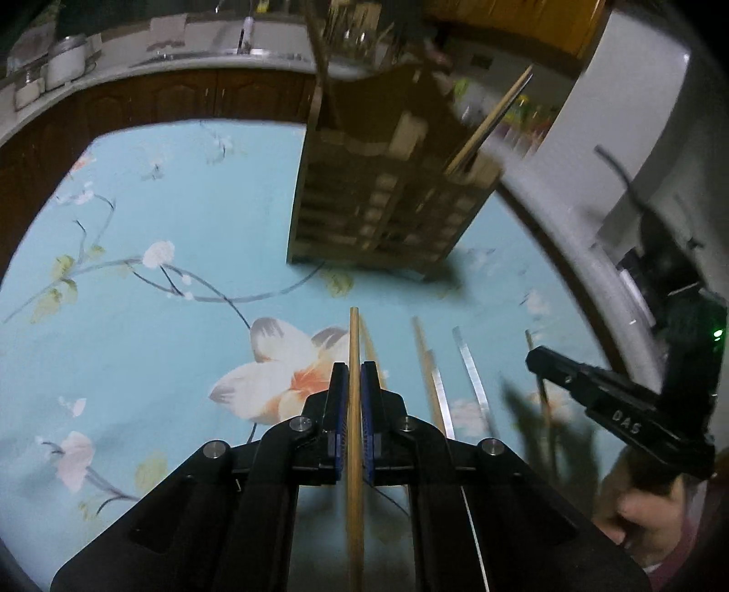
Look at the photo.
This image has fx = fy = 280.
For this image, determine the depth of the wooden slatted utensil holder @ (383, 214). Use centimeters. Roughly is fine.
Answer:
20 cm
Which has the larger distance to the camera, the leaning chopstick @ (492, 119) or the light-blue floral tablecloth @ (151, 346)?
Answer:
the leaning chopstick
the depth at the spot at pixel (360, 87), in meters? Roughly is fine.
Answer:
0.17 m
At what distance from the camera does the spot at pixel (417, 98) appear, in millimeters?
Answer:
181 mm
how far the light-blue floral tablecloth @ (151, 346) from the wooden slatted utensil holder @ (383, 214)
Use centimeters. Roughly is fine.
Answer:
19 cm
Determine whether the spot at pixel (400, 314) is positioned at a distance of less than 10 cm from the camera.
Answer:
no
